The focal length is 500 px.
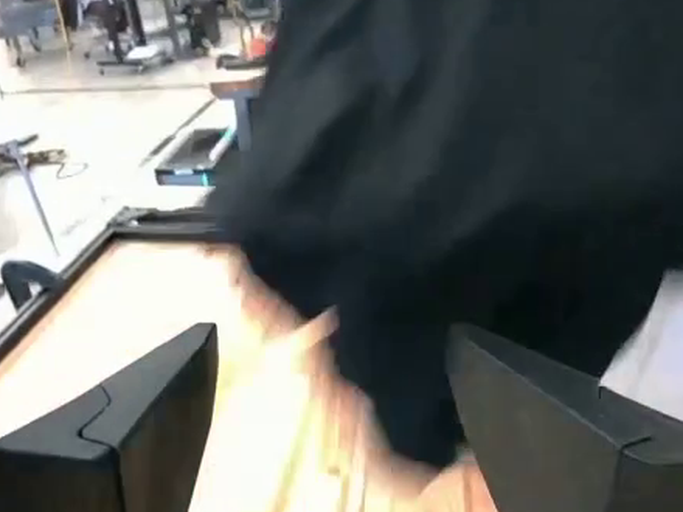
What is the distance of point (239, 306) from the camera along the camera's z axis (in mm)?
622

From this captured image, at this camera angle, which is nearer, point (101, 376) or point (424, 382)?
point (424, 382)

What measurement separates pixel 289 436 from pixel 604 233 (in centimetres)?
41.1

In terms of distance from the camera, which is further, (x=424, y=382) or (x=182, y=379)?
(x=424, y=382)

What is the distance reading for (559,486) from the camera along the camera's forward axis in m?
0.07

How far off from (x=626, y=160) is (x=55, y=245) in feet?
10.17

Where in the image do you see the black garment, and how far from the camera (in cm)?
(508, 179), 10.0 cm

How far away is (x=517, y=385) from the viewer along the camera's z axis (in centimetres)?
8.1

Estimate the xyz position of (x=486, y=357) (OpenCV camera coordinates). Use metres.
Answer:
(0.025, 0.018, 0.090)

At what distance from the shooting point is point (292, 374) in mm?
528

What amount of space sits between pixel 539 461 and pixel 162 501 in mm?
56

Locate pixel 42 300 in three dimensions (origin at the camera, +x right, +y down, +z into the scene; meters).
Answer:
(-0.397, 0.059, 0.630)

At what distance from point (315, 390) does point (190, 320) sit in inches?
7.73

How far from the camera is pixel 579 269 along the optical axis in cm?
10.8

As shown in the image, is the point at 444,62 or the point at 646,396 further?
the point at 646,396

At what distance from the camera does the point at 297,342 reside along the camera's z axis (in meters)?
0.57

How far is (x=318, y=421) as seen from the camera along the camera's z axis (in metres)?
0.48

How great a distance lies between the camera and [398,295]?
110mm
